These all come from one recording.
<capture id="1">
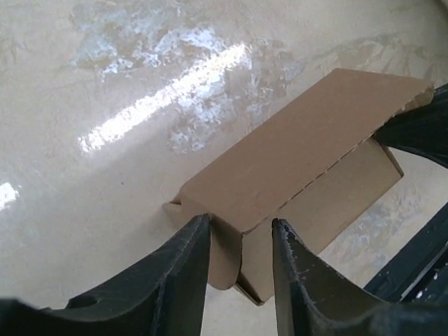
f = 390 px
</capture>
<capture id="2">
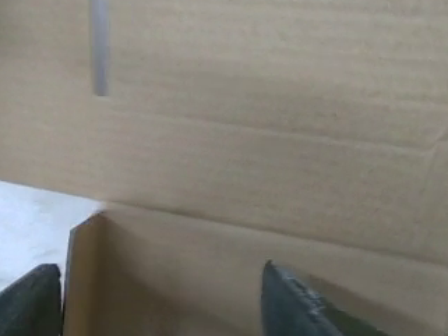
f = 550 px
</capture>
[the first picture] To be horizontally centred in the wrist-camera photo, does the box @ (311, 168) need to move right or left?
left
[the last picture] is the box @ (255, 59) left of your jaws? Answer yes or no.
No
